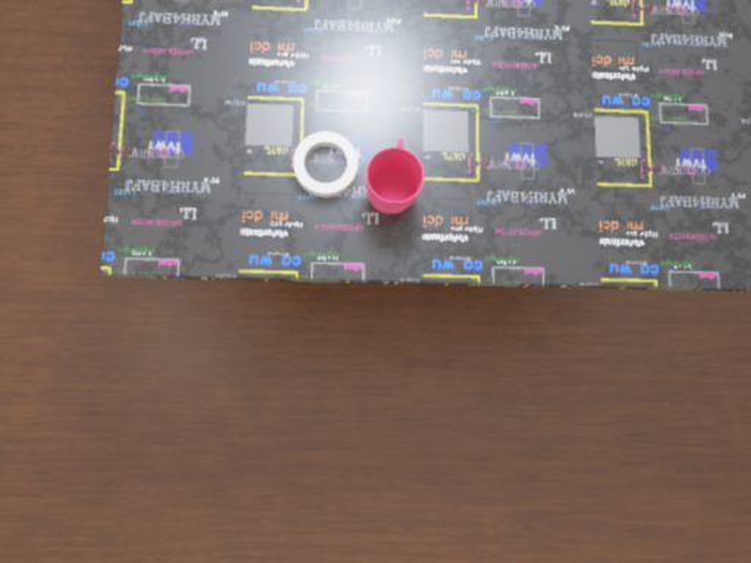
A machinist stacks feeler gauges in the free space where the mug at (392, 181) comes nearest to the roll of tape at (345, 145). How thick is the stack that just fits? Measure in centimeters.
2.3 cm

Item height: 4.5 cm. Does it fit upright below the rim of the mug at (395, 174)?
yes

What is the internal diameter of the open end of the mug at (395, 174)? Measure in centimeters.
9.0 cm

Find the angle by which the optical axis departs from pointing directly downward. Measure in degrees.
10°

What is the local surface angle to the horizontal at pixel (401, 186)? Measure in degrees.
1°

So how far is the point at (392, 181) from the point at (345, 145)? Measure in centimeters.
10.1 cm

